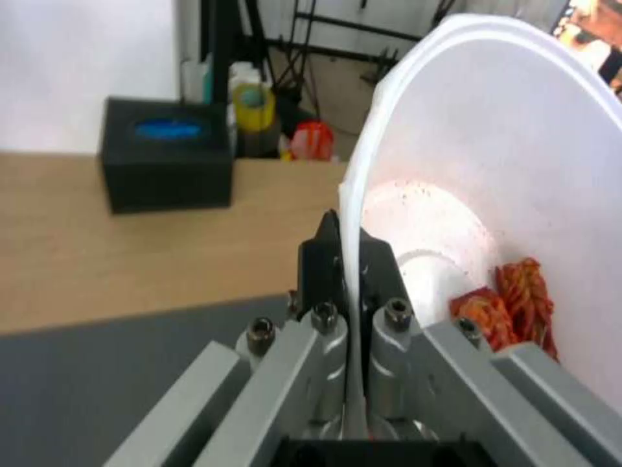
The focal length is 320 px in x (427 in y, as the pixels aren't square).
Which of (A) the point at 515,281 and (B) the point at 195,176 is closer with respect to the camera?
(A) the point at 515,281

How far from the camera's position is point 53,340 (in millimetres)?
414

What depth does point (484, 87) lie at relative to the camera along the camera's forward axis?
0.609 feet

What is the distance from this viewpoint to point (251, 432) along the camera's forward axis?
0.062 metres

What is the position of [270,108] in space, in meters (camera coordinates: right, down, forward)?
(-0.126, -0.289, 0.958)

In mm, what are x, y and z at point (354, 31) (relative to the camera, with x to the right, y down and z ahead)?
(418, -1527, 3139)

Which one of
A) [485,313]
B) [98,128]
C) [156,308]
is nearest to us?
[485,313]

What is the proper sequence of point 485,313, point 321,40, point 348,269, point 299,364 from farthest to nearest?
1. point 321,40
2. point 485,313
3. point 348,269
4. point 299,364

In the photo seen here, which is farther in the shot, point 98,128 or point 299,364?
point 98,128

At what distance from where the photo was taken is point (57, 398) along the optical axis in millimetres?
379

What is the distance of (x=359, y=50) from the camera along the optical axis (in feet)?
10.645

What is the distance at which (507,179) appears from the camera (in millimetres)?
216

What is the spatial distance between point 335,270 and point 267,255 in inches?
18.10

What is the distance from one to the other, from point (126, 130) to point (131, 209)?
0.323ft

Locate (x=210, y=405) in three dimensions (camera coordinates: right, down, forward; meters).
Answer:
(-0.023, 0.029, 0.072)

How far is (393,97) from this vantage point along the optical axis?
0.430 ft

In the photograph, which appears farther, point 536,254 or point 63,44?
point 63,44

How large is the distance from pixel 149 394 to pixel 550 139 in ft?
1.499

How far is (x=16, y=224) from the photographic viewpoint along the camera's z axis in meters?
0.496

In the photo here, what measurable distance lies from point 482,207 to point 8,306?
1.908 ft

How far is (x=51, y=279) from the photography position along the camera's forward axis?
1.512 feet

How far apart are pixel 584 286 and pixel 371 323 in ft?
0.613

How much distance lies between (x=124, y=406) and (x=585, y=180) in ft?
1.590
